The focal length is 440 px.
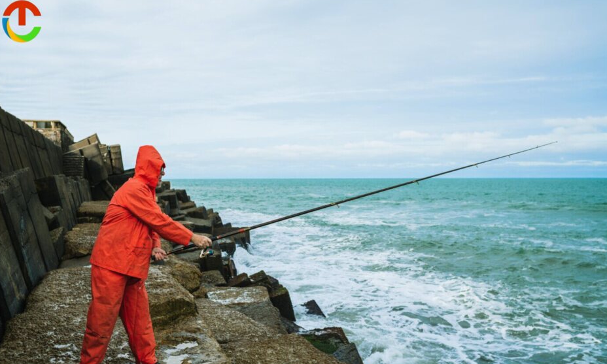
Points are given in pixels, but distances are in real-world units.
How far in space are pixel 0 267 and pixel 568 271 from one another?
13.5 meters

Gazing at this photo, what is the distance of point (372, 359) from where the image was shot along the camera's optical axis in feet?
20.4

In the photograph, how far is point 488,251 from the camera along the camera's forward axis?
15.2 meters

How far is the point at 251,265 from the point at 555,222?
20096mm

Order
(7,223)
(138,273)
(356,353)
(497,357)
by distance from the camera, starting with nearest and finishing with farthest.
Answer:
(138,273) < (7,223) < (356,353) < (497,357)

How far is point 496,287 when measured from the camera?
10.6 m

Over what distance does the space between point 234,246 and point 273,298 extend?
5.43 m

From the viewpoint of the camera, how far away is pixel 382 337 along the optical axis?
7.04 m

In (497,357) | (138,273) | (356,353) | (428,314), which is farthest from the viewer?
(428,314)

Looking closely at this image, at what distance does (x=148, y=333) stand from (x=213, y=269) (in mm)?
5140

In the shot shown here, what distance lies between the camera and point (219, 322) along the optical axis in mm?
4323

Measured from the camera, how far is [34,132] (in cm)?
767

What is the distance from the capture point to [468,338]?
7.35 metres

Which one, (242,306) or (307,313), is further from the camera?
(307,313)

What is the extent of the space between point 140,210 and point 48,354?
49.0 inches

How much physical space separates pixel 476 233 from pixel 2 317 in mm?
19488

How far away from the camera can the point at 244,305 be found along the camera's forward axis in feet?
17.7

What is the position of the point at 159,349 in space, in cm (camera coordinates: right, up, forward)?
(-107, -125, 329)

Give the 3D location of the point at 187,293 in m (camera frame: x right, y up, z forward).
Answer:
(-1.10, -1.06, 4.19)

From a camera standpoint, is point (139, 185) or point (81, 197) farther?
point (81, 197)

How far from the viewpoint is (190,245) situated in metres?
3.43

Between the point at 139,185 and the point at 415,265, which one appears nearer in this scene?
the point at 139,185

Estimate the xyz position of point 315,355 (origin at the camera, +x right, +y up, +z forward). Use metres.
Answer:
(0.10, -1.39, 3.53)
